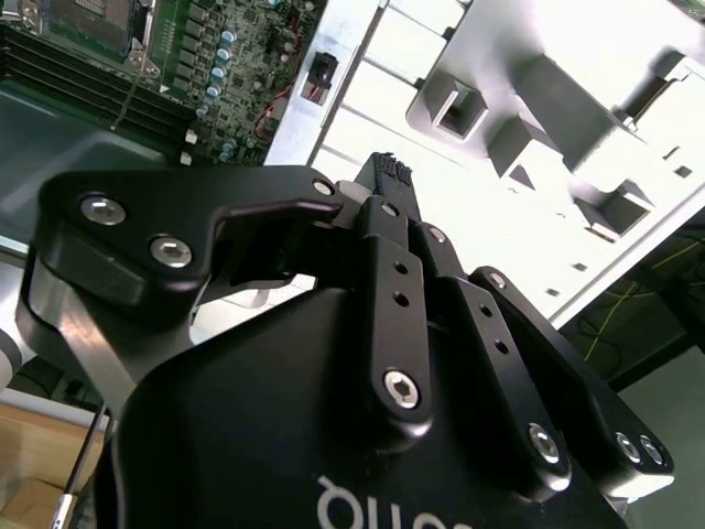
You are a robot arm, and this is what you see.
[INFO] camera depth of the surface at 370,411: 2.6 in
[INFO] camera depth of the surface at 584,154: 8.4 in
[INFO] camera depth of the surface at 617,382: 70.6 in
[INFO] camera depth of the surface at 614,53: 12.1 in
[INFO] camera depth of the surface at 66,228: 2.7 in
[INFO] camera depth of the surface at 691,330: 50.9 in
